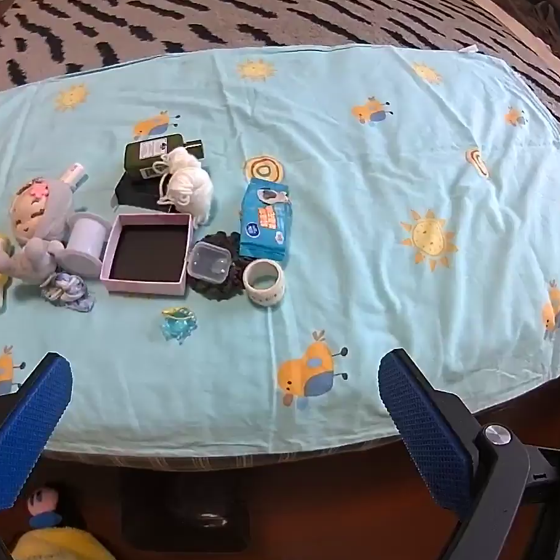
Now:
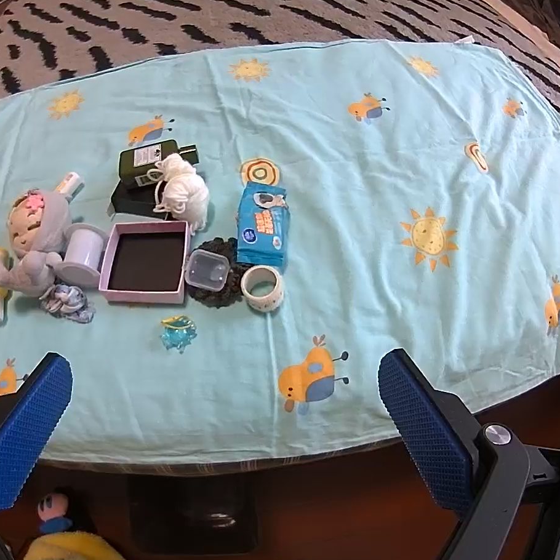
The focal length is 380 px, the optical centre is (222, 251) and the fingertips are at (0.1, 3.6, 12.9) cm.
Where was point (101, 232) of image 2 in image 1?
[104, 222]
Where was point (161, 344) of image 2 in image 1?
[161, 335]
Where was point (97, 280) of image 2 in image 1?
[99, 270]
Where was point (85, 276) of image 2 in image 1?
[87, 265]
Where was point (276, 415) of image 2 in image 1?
[274, 409]
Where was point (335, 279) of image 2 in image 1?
[335, 275]
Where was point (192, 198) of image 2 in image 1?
[196, 191]
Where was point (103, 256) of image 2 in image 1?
[105, 247]
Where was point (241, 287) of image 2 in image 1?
[243, 280]
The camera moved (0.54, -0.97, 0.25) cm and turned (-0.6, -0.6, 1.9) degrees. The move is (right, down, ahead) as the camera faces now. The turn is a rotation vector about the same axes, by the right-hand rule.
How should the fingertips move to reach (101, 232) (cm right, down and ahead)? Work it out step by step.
Match in image 1: (104, 222)
Lens distortion: small
Corrected for the turn = (104, 222) rotated by (0.6, 0.6, -1.9) degrees = (107, 222)
Parallax in y = 222 − 232 = -10 px
Pixels from centre = 222 − 251 = -29 px
Depth = (focal length × move down − pixels from centre × move ahead) / parallax = (380 × (-0.97) − (-29) × 0.25) / (-10) = (-368.6 − (-7.25)) / (-10) = -361.35 / (-10) = 36.1 cm
Right of the camera ≈ -12.0 cm
Down from the camera ≈ -1.9 cm
Offset = (right, down, depth) − fingertips = (-12.0, -1.9, 36.1) − (0.1, 3.6, 12.9) = (-12.1, -5.5, 23.2) cm
Between the fingers? no
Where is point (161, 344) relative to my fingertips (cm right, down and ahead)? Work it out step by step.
Match in image 1: (161, 335)
Lens distortion: too large to triangulate
Depth ≈ 32.1 cm
Right of the camera ≈ -5.3 cm
Down from the camera ≈ 8.1 cm
Offset = (right, down, depth) − fingertips = (-5.3, 8.1, 32.1) − (0.1, 3.6, 12.9) = (-5.4, 4.5, 19.2) cm
Between the fingers? no
